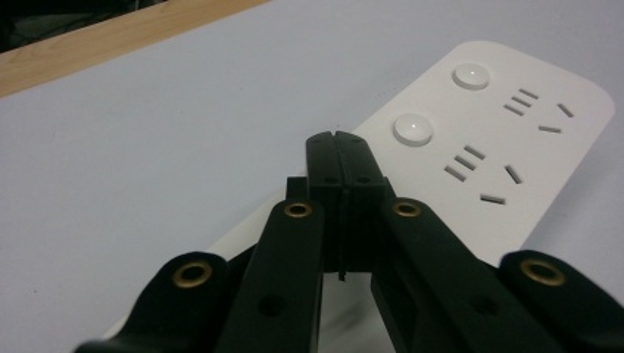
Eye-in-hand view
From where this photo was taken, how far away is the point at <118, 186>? 155 millimeters.
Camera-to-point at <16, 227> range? 145 millimeters.
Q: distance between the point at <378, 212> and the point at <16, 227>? 166 millimeters.
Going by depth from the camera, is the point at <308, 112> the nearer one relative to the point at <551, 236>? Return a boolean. False
